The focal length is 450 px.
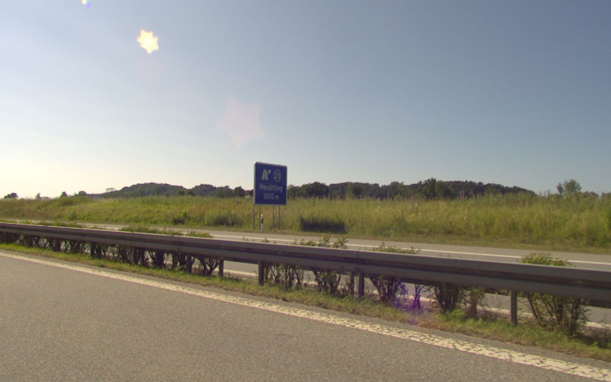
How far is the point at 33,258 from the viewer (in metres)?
11.5

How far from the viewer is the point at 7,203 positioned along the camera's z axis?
5983 centimetres

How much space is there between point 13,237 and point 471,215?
67.0ft

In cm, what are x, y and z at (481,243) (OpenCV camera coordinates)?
(689, 202, 1831)

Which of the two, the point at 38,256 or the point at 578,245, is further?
the point at 578,245

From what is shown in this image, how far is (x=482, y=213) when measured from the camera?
81.0ft

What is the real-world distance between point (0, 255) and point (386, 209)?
2180 cm

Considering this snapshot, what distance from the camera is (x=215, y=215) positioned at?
3235 centimetres

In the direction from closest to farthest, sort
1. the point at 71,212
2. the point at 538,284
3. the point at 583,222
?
the point at 538,284
the point at 583,222
the point at 71,212

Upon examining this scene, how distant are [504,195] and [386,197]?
696 centimetres

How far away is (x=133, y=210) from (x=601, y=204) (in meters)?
35.4

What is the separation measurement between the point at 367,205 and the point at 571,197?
38.1 ft

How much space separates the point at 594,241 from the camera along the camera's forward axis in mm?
19123

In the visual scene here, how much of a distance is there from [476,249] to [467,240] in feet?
13.5

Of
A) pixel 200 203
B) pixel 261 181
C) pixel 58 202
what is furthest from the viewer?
pixel 58 202

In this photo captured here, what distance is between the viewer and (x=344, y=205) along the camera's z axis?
32.4m

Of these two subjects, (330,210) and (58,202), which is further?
(58,202)

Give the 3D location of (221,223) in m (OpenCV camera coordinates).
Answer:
(-5.90, 2.23, 31.16)

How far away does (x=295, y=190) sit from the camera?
94.0 feet

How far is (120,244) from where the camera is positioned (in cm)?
979

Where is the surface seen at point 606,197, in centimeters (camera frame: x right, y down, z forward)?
(1480, 30, 2339)

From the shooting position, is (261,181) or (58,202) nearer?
(261,181)

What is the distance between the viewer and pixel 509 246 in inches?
689
